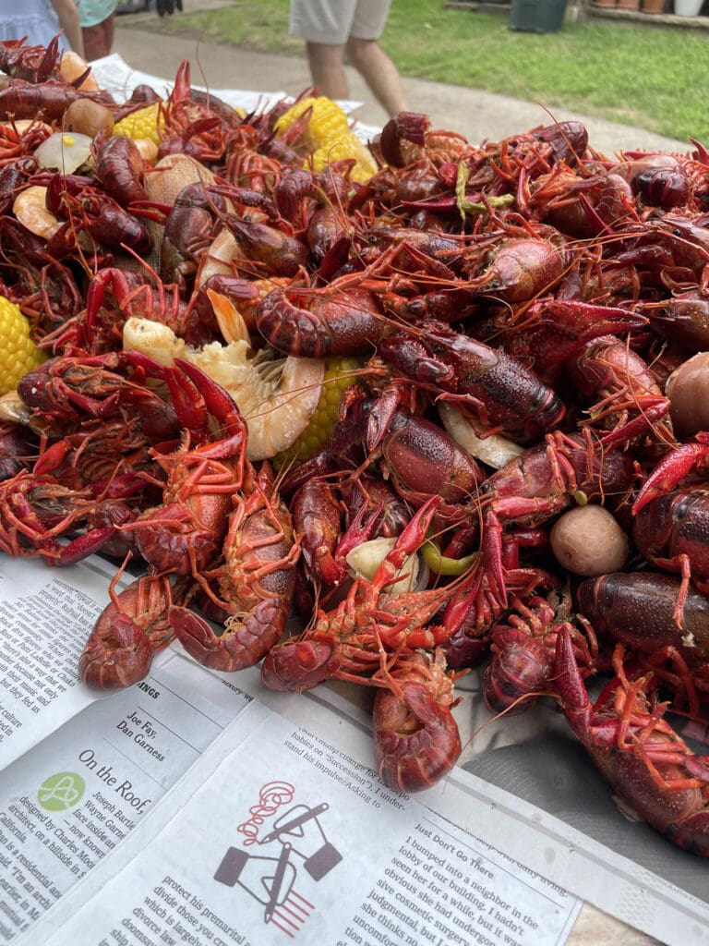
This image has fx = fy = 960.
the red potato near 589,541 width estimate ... 30 millimeters
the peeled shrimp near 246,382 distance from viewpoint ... 404 millimeters
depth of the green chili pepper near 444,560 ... 373 millimeters
